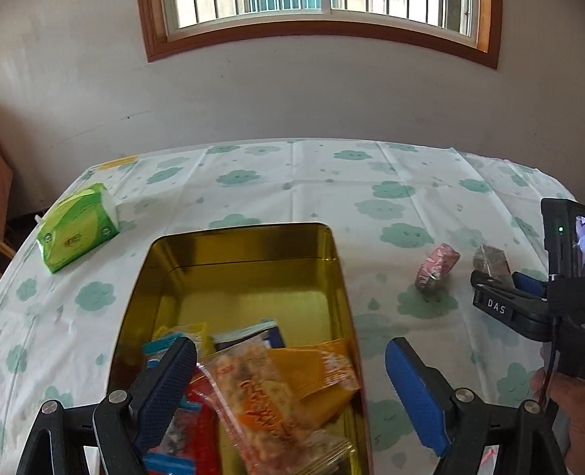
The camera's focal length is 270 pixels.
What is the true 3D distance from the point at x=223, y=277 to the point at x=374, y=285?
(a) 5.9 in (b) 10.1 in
a
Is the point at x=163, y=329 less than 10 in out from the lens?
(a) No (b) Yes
b
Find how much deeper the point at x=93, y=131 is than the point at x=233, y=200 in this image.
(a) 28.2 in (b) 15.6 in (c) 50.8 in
a
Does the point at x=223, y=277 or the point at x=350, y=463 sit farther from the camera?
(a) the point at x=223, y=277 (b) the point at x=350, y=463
a
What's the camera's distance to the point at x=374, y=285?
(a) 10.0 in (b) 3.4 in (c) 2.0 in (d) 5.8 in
a
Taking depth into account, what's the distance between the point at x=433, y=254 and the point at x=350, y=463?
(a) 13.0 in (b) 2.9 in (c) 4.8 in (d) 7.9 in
d
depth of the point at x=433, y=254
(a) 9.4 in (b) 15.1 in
a
